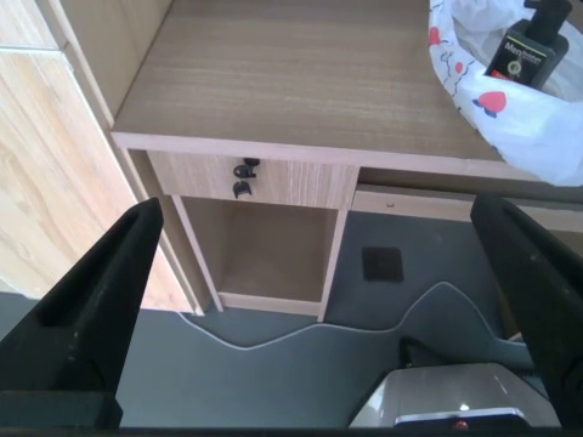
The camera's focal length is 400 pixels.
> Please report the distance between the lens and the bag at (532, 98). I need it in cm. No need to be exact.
40
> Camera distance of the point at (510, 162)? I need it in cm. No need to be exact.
45
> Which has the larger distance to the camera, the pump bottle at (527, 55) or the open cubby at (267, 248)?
open cubby
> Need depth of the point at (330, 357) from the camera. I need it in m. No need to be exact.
1.03
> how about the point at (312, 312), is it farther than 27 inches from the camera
yes
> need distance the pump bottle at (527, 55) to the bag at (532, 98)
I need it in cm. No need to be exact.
9
